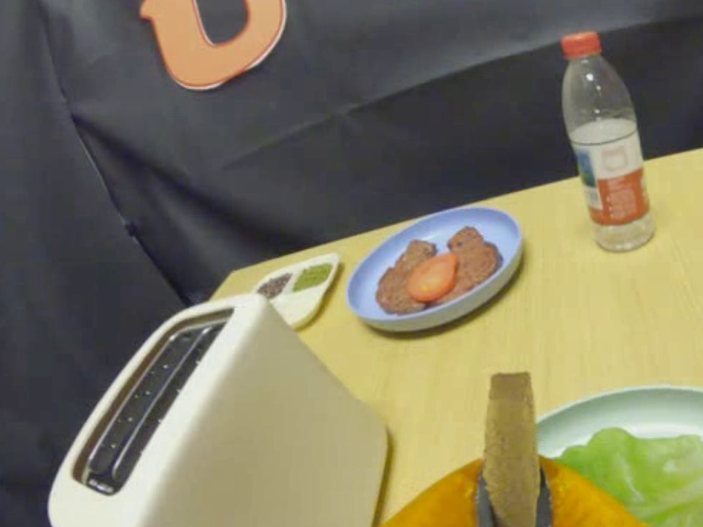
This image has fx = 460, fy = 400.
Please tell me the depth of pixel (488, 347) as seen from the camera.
14.9 in.

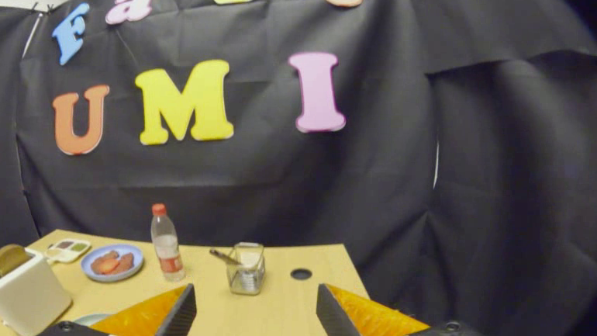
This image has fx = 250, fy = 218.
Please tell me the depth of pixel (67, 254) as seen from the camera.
19.3 in.

